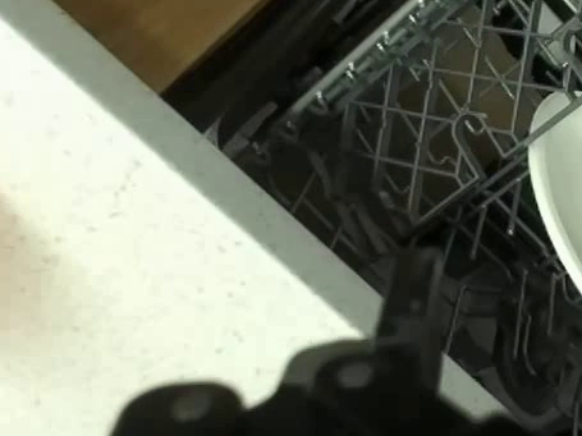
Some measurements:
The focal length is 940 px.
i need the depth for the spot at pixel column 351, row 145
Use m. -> Somewhere near 0.526 metres.
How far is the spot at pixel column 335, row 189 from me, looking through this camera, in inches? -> Its depth is about 20.9 inches.
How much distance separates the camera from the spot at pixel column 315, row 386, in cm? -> It's roughly 11.7 centimetres from the lens.
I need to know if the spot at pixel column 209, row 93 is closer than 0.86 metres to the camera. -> yes
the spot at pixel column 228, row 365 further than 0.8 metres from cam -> no
